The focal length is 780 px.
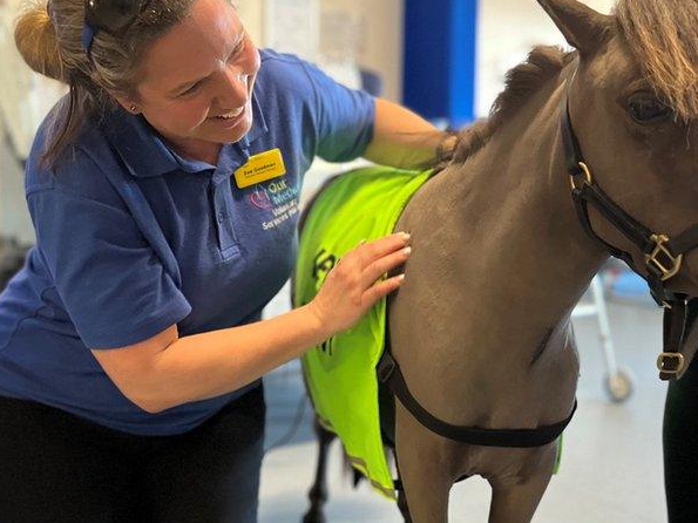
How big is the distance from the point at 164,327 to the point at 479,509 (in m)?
1.10

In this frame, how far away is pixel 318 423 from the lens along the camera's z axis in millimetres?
1764

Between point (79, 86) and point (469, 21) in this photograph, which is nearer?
point (79, 86)

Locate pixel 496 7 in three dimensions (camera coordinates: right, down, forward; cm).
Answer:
(84, -143, 442)

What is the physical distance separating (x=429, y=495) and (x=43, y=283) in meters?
0.66

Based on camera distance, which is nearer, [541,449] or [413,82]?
[541,449]

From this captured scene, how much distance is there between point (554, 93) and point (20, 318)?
863 millimetres

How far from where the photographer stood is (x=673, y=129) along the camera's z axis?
68cm

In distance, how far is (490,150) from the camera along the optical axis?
3.07ft

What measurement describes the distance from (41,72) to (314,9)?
3.38 metres

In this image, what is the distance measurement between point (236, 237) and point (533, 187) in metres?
0.45

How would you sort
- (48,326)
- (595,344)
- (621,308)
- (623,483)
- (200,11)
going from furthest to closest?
(621,308)
(595,344)
(623,483)
(48,326)
(200,11)

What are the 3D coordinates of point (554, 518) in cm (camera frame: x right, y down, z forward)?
(48, 60, 178)

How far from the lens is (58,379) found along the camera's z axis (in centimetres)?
120

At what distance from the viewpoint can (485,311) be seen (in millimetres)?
907

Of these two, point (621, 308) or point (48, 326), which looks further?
point (621, 308)

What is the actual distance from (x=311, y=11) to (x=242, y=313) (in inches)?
133

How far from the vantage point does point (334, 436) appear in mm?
1802

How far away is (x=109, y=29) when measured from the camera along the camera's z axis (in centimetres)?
89

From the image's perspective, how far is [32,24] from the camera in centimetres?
108

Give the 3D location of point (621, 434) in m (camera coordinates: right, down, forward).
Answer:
(0.82, 0.52, 2.30)

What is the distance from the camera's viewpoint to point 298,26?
422cm

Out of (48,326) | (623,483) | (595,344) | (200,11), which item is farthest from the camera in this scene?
(595,344)
